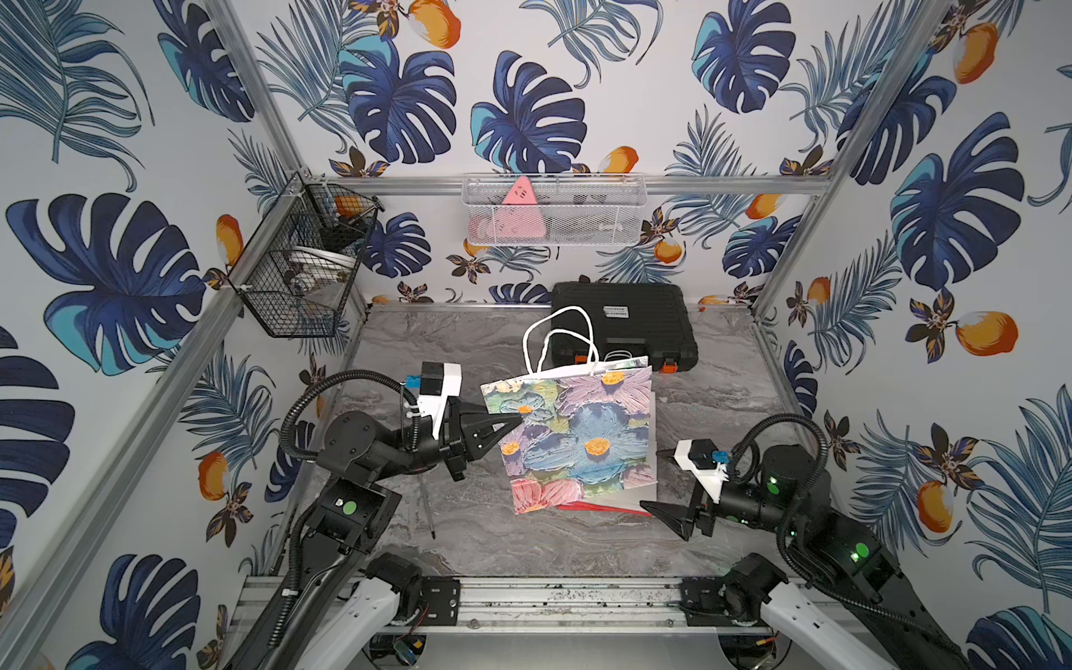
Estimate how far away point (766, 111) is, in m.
0.843
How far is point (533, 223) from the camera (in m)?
0.892
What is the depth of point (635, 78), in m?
0.794
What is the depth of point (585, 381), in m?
0.503
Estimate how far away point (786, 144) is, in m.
0.901
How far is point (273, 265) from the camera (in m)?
0.802
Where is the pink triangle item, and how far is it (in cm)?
(519, 216), 90.8 cm
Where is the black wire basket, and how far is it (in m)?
(296, 277), 0.850 m
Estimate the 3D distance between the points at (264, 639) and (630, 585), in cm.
60.4
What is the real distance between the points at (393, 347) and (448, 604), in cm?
66.2
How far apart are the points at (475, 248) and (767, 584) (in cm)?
96.3
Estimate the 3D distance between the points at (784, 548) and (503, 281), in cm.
93.1
